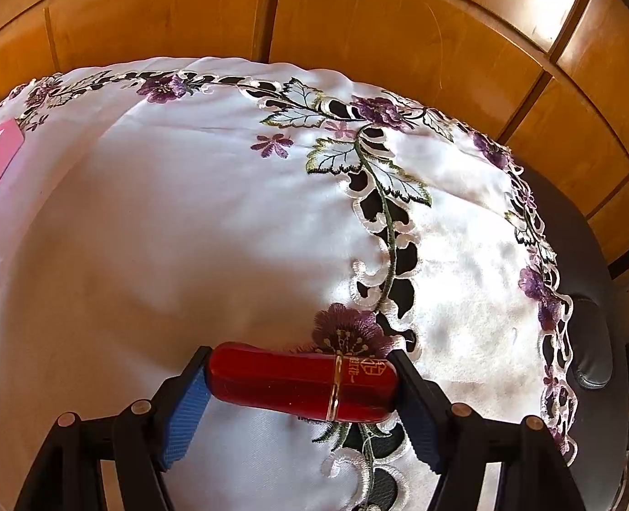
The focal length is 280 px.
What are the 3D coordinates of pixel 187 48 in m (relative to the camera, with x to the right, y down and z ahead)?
(-0.171, -0.296, 0.283)

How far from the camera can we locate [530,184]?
273mm

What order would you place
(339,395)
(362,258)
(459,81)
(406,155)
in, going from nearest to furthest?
1. (339,395)
2. (362,258)
3. (406,155)
4. (459,81)

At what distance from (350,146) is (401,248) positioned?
0.093 metres

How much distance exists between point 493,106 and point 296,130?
1.096 feet

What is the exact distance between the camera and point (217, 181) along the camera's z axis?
16.0 centimetres

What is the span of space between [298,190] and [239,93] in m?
0.128

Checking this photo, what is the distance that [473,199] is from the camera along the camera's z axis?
0.211 m

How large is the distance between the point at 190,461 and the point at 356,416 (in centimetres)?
7.1

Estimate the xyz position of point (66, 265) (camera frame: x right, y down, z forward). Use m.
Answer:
(-0.136, 0.002, 0.109)

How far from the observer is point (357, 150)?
0.665 ft

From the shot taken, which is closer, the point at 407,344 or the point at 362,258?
the point at 407,344

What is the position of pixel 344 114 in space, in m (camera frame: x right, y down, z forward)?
(0.027, -0.127, 0.227)

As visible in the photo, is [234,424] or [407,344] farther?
[407,344]

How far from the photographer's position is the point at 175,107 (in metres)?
0.191

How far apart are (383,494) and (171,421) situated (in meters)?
0.099

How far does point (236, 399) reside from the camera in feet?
0.299

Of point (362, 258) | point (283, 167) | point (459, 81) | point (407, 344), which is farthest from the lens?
point (459, 81)

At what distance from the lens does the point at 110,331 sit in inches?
4.01

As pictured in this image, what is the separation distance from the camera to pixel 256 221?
5.95 inches

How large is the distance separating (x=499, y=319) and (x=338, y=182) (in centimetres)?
14.3

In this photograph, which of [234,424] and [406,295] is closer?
[234,424]

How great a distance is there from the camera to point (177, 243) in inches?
5.25
